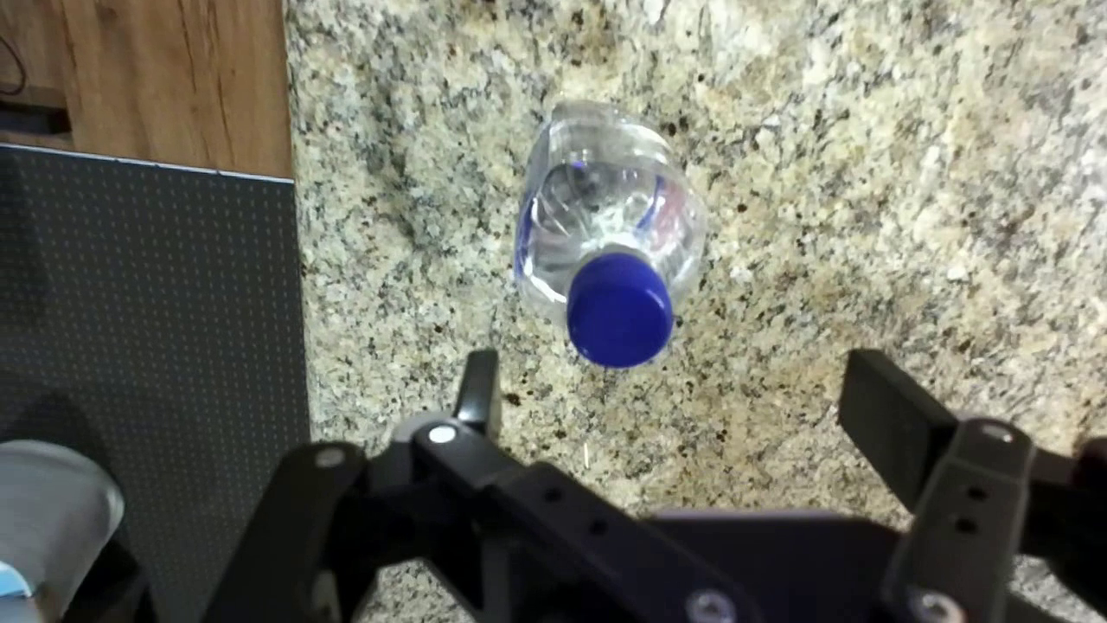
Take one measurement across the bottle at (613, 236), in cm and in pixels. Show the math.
Actual size ≈ 6.6 cm
Edge pixels: (519, 220), (701, 252)
Apparent size = sqrt((701 - 519)^2 + (252 - 220)^2) = 185 px
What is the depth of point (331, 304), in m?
0.379
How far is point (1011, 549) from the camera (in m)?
0.082
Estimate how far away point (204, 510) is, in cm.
163.1
